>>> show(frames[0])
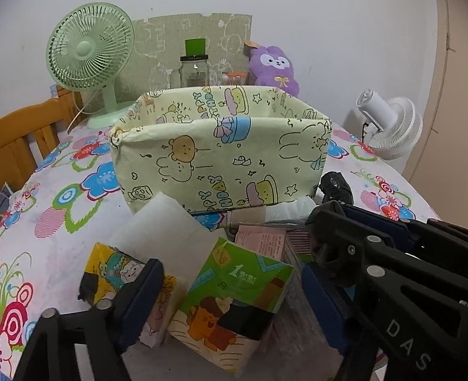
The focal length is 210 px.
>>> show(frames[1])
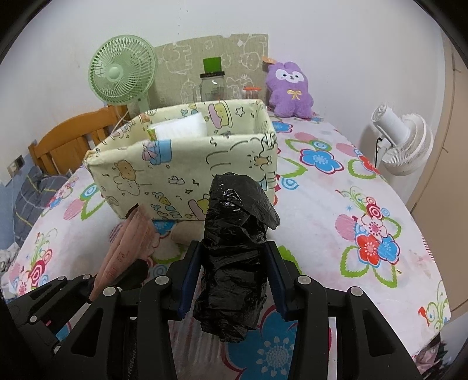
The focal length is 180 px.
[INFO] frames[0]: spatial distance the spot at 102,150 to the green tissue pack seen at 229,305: 0.364 m.
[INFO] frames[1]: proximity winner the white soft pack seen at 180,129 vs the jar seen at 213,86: The white soft pack.
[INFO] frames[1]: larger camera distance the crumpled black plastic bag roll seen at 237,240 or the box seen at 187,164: The box.
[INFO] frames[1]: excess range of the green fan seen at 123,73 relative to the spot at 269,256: 0.213 m.
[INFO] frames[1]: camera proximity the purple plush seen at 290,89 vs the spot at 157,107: The purple plush seen at 290,89.
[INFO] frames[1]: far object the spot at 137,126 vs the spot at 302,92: The spot at 302,92.
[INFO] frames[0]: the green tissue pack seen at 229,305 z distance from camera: 0.103 m.
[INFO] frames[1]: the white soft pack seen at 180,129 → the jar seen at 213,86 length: 0.311 m.
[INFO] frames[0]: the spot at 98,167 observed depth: 0.289 m.
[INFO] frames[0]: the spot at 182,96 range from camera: 0.265 m.
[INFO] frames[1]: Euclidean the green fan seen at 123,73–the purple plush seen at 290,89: 0.461 m.
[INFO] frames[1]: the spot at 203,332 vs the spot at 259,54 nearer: The spot at 203,332.
